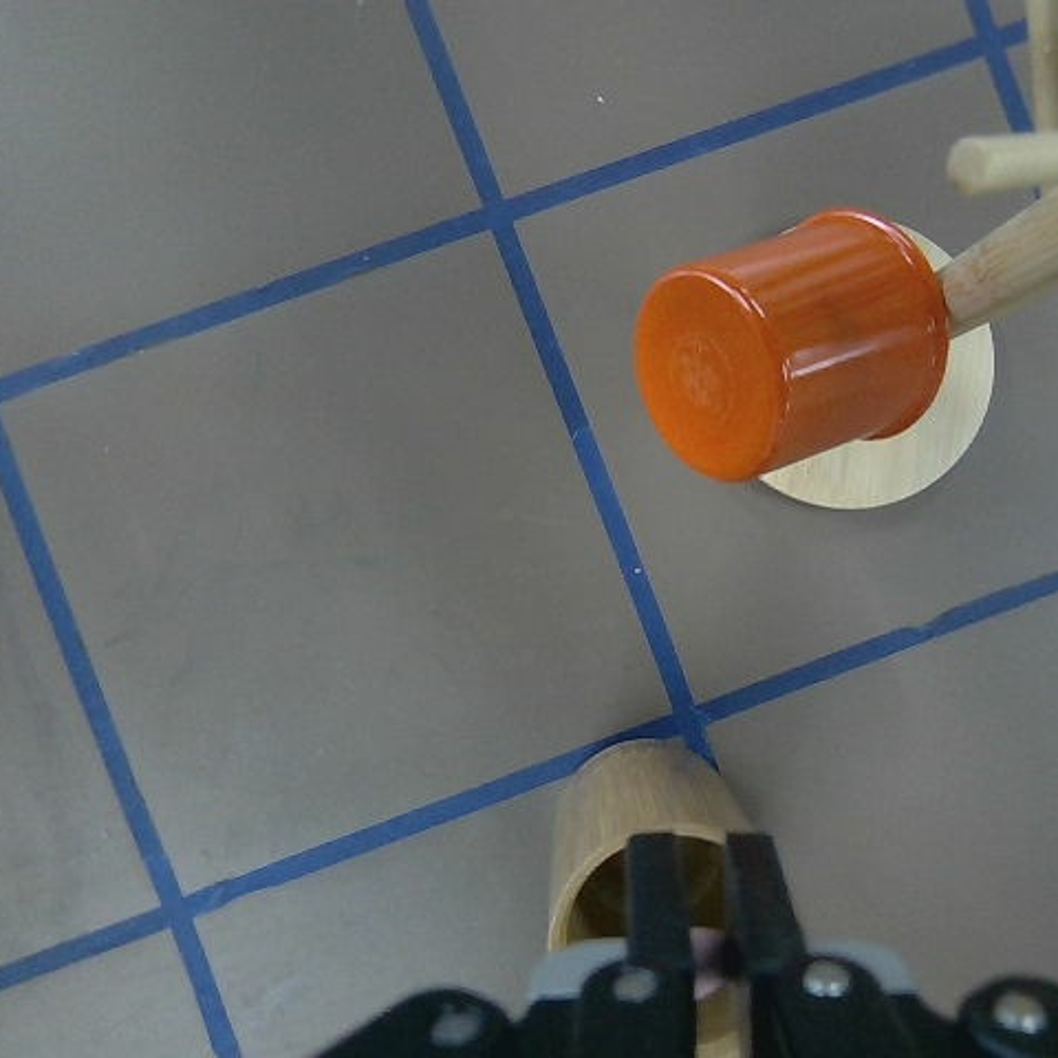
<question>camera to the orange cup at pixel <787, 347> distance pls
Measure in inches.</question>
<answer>11.1 in</answer>
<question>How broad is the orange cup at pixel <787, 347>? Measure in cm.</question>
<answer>6.3 cm</answer>
